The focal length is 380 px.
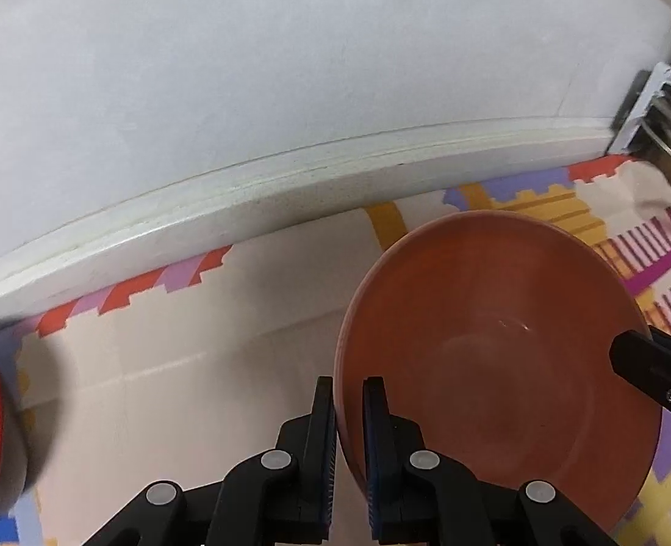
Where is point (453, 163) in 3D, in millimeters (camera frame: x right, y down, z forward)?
(93, -88, 279)

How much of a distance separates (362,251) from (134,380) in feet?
0.55

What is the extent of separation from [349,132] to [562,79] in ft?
0.70

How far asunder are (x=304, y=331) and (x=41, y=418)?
0.19 meters

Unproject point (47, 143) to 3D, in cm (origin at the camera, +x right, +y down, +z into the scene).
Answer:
(-15.0, -7.0, 14.5)

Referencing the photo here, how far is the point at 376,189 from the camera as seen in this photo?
266mm

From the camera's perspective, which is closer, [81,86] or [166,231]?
[81,86]

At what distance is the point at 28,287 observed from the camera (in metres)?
0.19

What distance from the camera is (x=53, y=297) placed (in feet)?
0.66

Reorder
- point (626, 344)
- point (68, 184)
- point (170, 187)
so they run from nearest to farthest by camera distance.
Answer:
1. point (626, 344)
2. point (68, 184)
3. point (170, 187)

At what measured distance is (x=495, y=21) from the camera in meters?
0.20

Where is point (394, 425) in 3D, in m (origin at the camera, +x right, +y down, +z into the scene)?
(0.014, 0.037, 0.086)

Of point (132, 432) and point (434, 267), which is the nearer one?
point (434, 267)

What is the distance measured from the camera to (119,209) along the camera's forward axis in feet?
0.66

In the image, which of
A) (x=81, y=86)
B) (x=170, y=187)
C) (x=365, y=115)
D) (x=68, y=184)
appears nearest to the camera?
(x=81, y=86)

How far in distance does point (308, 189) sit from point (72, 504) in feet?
0.82

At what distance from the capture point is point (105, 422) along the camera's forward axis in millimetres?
177

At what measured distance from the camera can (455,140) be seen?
274 mm

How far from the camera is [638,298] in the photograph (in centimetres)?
25.6

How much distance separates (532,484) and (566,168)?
1.242ft

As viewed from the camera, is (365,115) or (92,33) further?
(365,115)

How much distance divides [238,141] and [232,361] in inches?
5.04

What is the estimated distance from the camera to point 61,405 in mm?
178
